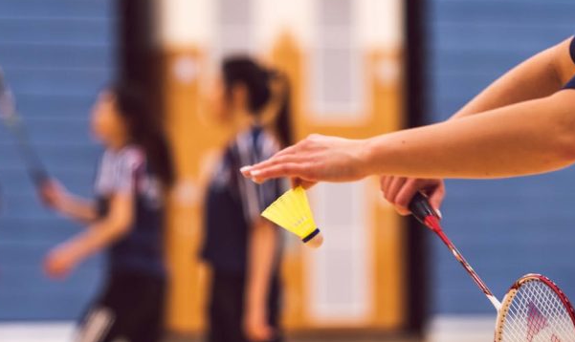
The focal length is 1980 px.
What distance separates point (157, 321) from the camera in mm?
9470

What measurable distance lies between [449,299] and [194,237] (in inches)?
103

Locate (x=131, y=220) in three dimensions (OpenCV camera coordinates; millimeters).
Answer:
(-746, 236, 9462)

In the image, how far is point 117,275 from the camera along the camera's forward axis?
927 cm

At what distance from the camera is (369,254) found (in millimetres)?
19522

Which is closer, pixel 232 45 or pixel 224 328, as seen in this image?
pixel 224 328

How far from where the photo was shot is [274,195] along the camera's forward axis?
25.3 ft

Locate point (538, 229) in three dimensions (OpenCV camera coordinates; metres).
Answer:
(2.53, 0.59, 20.04)

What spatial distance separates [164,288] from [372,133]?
1004 centimetres

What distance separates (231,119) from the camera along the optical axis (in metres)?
8.50

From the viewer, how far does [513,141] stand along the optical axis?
9.81 ft

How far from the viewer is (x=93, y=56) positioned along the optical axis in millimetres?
19161

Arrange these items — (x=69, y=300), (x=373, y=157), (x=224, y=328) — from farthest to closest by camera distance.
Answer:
1. (x=69, y=300)
2. (x=224, y=328)
3. (x=373, y=157)

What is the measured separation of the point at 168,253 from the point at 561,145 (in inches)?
644

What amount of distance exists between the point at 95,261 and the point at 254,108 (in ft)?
35.7

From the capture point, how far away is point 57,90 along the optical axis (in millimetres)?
19063

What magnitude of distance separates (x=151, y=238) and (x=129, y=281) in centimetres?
34

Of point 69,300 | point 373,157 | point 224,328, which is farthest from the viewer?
point 69,300

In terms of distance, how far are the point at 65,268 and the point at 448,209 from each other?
10.6 metres

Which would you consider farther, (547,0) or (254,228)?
(547,0)

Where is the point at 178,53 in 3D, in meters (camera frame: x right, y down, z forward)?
(-1.05, -1.13, 19.12)

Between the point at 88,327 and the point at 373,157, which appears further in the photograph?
the point at 88,327

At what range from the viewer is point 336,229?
19442 millimetres
